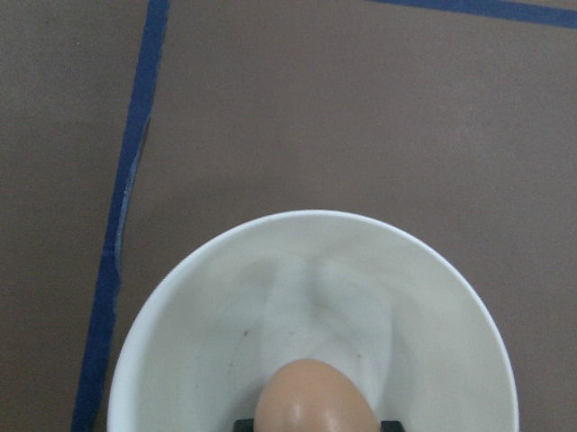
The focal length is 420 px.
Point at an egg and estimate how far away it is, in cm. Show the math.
Position in the image: (309, 396)
Endpoints: (261, 395), (361, 395)
Apparent span = 361 - 261 = 100 px
Real span ≈ 3.8 cm
Distance = focal length × real span / apparent span = 420 × 3.8 / 100 = 16.0 cm
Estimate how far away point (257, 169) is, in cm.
18.4
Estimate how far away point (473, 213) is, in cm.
18.6
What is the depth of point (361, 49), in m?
0.197
